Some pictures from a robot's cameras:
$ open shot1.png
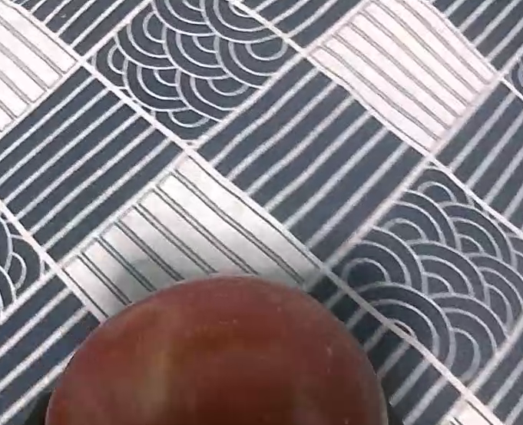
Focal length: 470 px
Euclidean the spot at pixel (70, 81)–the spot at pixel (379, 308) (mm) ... 171
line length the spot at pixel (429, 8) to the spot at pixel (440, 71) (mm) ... 38
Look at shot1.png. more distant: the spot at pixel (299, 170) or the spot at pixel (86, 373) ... spot at pixel (299, 170)
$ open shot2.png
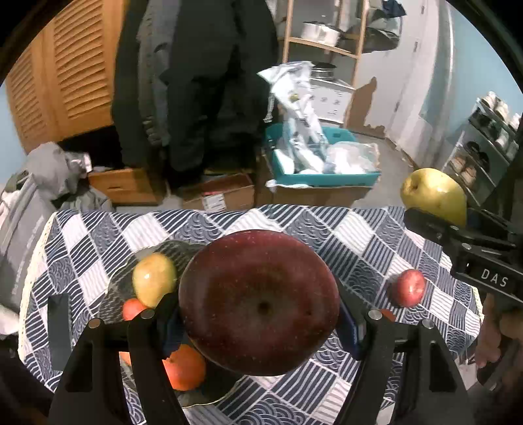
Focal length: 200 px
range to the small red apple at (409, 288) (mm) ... 264
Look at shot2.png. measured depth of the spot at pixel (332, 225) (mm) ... 378
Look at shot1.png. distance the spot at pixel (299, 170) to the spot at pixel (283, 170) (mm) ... 6
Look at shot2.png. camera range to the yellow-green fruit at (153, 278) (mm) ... 241
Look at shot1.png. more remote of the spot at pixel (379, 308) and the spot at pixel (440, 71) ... spot at pixel (440, 71)
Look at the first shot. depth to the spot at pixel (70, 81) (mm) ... 209
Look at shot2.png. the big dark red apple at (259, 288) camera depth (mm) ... 71
